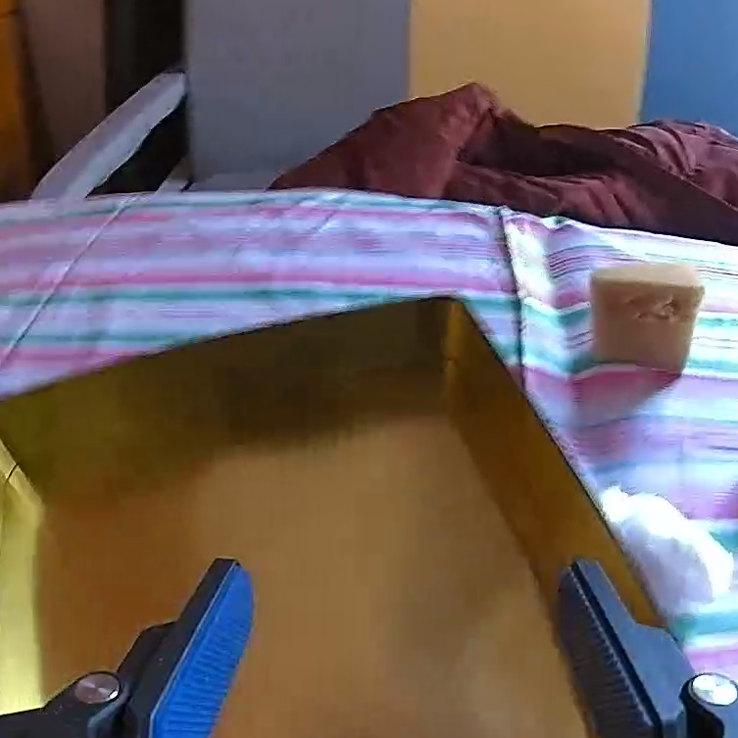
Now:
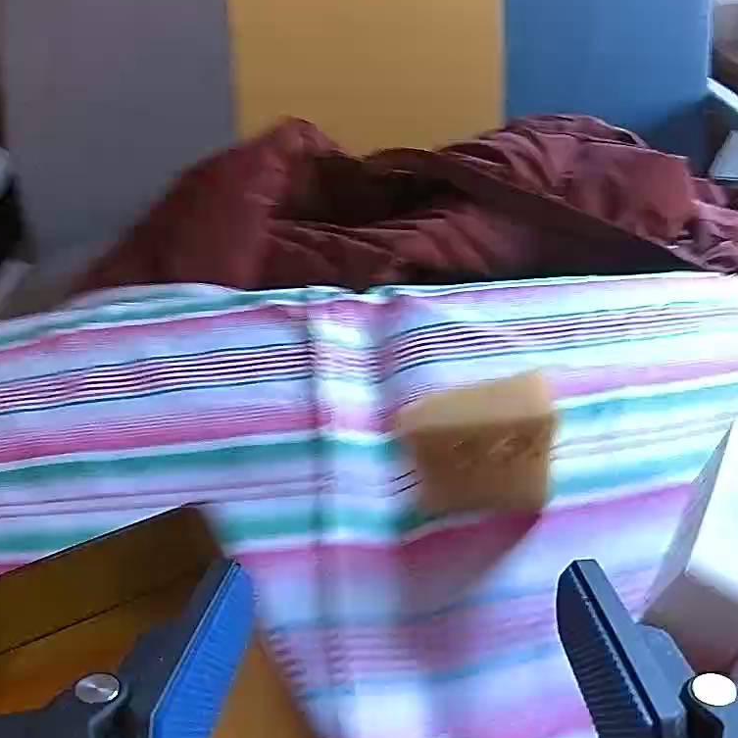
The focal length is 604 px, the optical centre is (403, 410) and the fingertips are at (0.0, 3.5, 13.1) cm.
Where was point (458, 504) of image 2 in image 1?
[619, 356]
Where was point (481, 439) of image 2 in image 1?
[649, 297]
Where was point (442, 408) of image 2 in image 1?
[620, 272]
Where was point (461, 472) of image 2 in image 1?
[632, 322]
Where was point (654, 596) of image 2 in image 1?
out of view
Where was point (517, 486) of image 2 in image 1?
[665, 348]
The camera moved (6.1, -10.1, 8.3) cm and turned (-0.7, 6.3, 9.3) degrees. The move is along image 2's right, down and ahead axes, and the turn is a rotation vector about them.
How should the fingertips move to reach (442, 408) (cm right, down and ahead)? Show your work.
In image 1: (620, 272)
Lens distortion: too large to triangulate
Depth by eye ~ 25.6 cm
Right of the camera = (x - centre x) * depth / focal length = (442 - 403) * 25.6 / 604 = 1.7 cm
Down from the camera = (y - centre y) * depth / focal length = (408 - 410) * 25.6 / 604 = -0.1 cm
Offset = (right, down, depth) - fingertips = (1.7, -0.1, 25.6) - (0.0, 3.5, 13.1) = (1.7, -3.6, 12.5) cm
Between the fingers? no
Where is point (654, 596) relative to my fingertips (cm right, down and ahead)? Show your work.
In image 1: out of view, so can't triangulate
Depth by eye ~ 24.3 cm
Right of the camera ~ 11.1 cm
Down from the camera ~ 8.3 cm
Offset = (right, down, depth) - fingertips = (11.1, 8.3, 24.3) - (0.0, 3.5, 13.1) = (11.1, 4.8, 11.2) cm
Between the fingers? no
